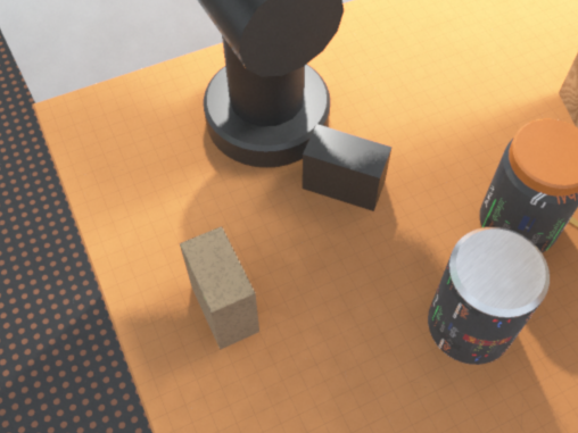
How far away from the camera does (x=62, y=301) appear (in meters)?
1.540

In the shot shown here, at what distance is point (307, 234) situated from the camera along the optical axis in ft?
2.172

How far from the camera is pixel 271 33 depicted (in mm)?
553

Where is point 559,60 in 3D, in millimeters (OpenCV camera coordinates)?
(297, -171, 772)

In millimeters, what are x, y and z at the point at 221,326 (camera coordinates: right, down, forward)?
(-53, 86, 567)

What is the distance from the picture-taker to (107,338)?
1.497m

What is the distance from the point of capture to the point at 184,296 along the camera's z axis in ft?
2.072

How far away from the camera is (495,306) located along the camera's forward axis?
50.5cm

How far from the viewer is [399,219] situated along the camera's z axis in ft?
2.197

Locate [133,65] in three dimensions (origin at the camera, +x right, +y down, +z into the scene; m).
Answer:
(-0.227, -0.221, 1.056)

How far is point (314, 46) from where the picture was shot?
59.1 cm

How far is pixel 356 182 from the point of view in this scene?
644 millimetres
